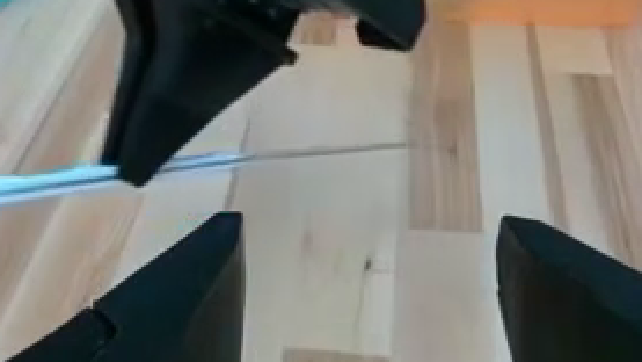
deeper of the spot at x=84, y=219 and the spot at x=341, y=360: spot at x=84, y=219
depth order the spot at x=541, y=216 vs the spot at x=515, y=286 - farther: spot at x=541, y=216
d(the metal shaft at pixel x=323, y=151, the spot at x=341, y=360) (cm): 13.0
the spot at x=420, y=184 distance to camera (cm): 40.7
farther-by the spot at x=286, y=93 vs the spot at x=98, y=256 (cm): 8.7
the metal shaft at pixel x=323, y=151 distance from lens (cm): 42.5
